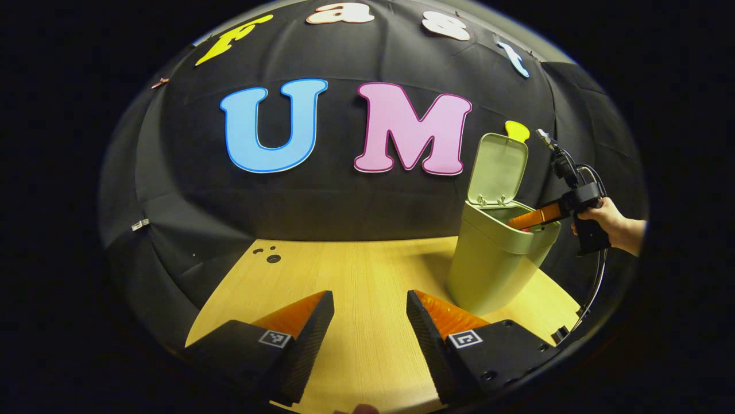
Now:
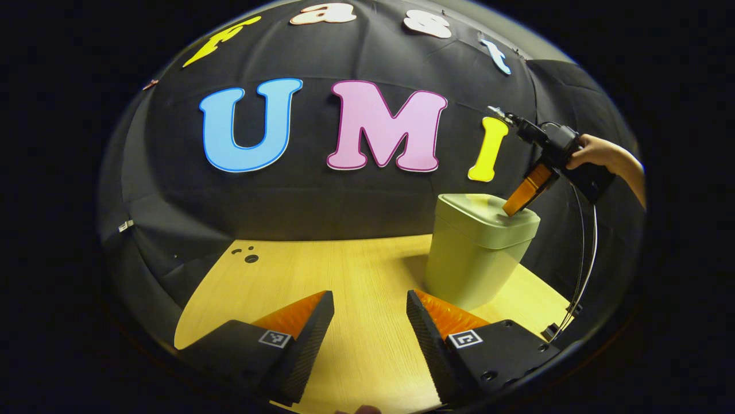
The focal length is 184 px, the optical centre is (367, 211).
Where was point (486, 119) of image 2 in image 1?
[508, 123]
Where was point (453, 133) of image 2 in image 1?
[477, 136]
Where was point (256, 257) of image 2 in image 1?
[278, 257]
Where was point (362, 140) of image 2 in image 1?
[389, 143]
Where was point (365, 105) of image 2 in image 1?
[392, 108]
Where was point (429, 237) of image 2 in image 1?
[454, 239]
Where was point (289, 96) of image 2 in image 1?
[315, 97]
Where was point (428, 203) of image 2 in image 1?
[452, 206]
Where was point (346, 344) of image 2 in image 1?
[369, 344]
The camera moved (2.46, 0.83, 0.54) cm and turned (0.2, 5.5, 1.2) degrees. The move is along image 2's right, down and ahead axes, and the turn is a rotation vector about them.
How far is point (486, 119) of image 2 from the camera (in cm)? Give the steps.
Same point in image 1: (508, 123)
Lens distortion: too large to triangulate
Depth by eye: about 49.3 cm
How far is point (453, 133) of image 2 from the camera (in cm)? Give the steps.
Same point in image 1: (477, 136)
Lens distortion: too large to triangulate
Depth by eye: about 50.7 cm
